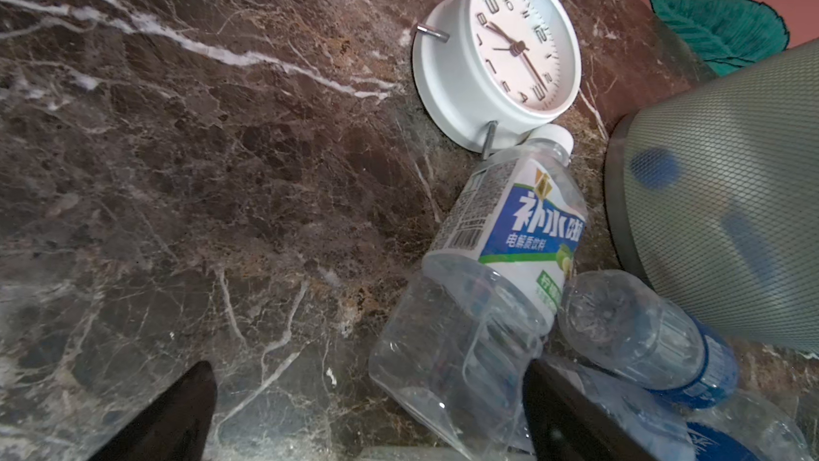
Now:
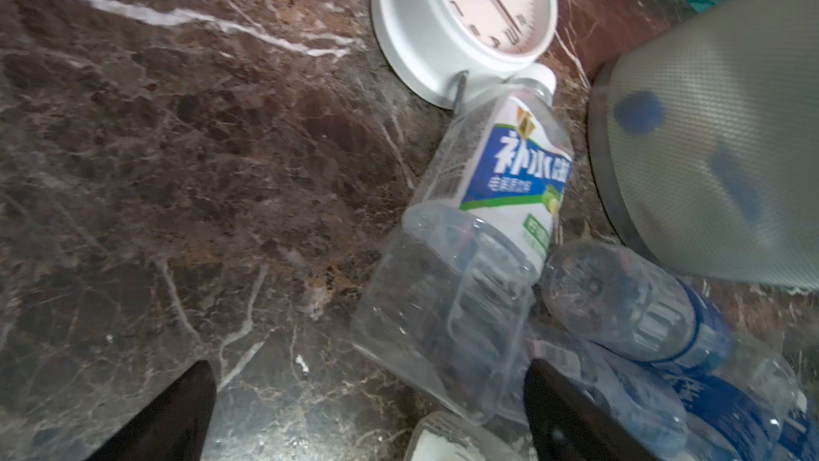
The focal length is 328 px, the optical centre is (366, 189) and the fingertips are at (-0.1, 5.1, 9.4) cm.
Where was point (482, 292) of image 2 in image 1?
[494, 341]
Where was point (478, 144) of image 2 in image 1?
[498, 201]
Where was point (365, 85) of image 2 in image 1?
[402, 125]
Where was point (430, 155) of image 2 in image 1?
[455, 195]
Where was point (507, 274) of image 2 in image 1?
[520, 325]
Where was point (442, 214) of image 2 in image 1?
[461, 263]
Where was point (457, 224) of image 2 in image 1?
[474, 275]
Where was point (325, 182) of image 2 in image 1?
[362, 211]
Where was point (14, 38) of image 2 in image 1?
[120, 71]
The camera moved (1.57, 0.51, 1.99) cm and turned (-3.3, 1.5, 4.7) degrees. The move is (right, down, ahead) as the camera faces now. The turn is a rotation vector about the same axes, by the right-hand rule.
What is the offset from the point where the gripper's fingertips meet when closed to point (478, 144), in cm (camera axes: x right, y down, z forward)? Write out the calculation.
In image 1: (498, 201)
Lens distortion: small, but non-square pixels can throw off triangulation
Depth ≈ 16.6 cm
Right of the camera ≈ 5.7 cm
Down from the camera ≈ -2.1 cm
Offset = (right, down, depth) − fingertips = (5.7, -2.1, 16.6) − (-0.1, 5.1, 9.4) = (5.8, -7.2, 7.2) cm
Would closing now pinch that exact spot? no
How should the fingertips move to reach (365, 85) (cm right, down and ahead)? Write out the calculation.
In image 1: (402, 125)
Lens distortion: small
With the camera's turn undone = (402, 125) rotated by (3.3, -1.5, -4.7) degrees = (388, 103)
Disparity in x = 388 − 365 = 23 px
Pixels from centre = 388 − 366 = 22 px
Depth = (focal length × move right − pixels from centre × move ahead) / disparity = (328 × 1.57 − 22 × 1.99) / 23 = (514.96 − 43.78) / 23 = 471.18 / 23 = 20.5 cm
Right of the camera ≈ -0.1 cm
Down from the camera ≈ -6.1 cm
Offset = (right, down, depth) − fingertips = (-0.1, -6.1, 20.5) − (-0.1, 5.1, 9.4) = (0.0, -11.2, 11.1) cm
Would closing now pinch that exact spot? no
